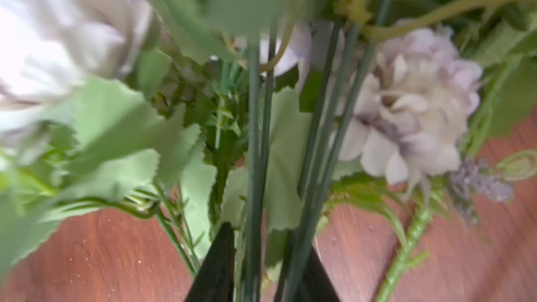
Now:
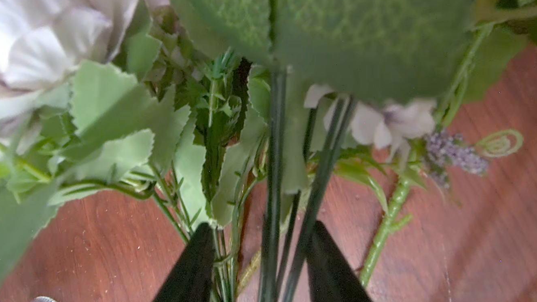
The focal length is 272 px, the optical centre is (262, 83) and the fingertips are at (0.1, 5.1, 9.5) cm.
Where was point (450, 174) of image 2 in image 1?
[476, 207]
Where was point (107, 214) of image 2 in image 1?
[109, 225]
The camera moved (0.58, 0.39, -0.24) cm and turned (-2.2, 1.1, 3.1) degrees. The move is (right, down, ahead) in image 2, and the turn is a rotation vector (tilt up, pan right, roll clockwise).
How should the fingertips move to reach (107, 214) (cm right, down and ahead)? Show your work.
Same point in image 1: (109, 225)
Lens distortion: small
Corrected for the turn = (109, 225) rotated by (2.2, -1.1, -3.1) degrees = (113, 221)
Shift in y = 221 - 214 = 7 px, too small to triangulate
Depth by eye ~ 22.8 cm
Right of the camera ~ -12.9 cm
Down from the camera ~ 10.3 cm
Offset = (right, down, depth) - fingertips = (-12.9, 10.3, 22.8) - (0.1, 5.1, 9.5) = (-13.0, 5.2, 13.3) cm
Between the fingers? no
